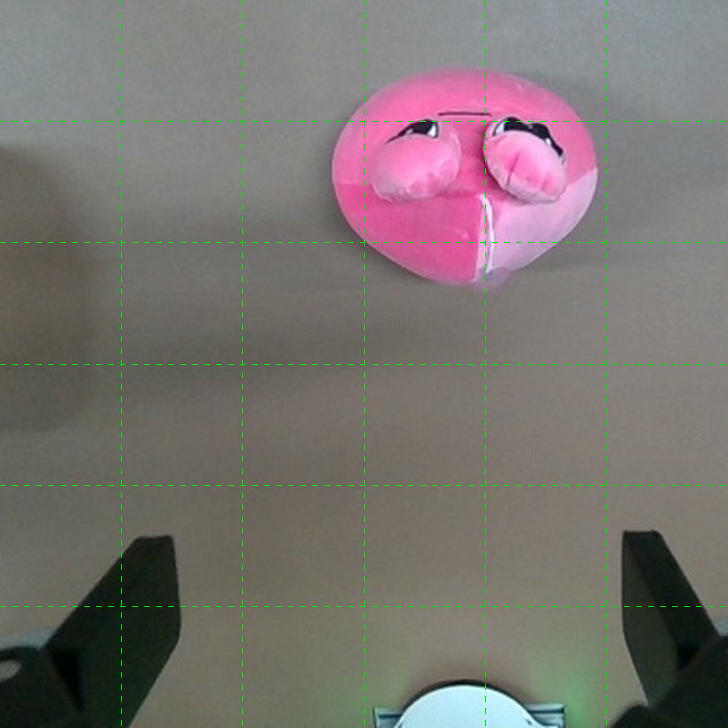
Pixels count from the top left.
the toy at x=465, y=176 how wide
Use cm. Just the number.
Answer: 17.2
